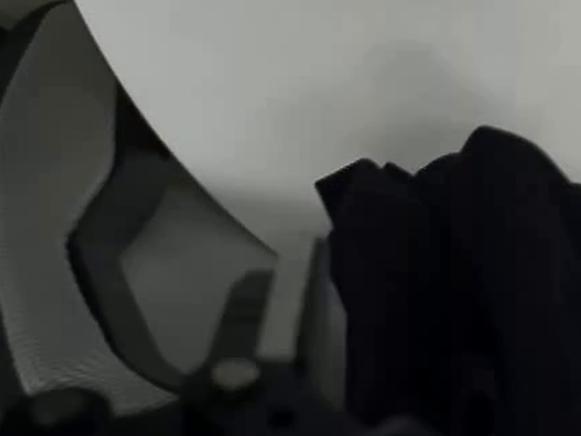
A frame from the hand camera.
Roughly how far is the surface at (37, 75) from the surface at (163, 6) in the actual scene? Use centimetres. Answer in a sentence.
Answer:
The vector from the surface at (37, 75) to the surface at (163, 6) has a length of 21.3 cm.
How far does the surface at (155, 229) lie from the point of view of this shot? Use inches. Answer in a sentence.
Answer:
Along the camera's viewing axis, the surface at (155, 229) is 22.6 in out.
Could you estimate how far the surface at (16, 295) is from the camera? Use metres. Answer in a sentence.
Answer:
Seen from the camera, the surface at (16, 295) lies at a depth of 0.421 m.
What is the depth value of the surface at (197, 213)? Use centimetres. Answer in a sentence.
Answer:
The camera sees the surface at (197, 213) at a depth of 62.2 cm.
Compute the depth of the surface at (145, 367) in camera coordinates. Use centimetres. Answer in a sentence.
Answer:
In this image, the depth of the surface at (145, 367) is roughly 35.7 cm.
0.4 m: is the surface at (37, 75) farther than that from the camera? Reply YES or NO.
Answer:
YES
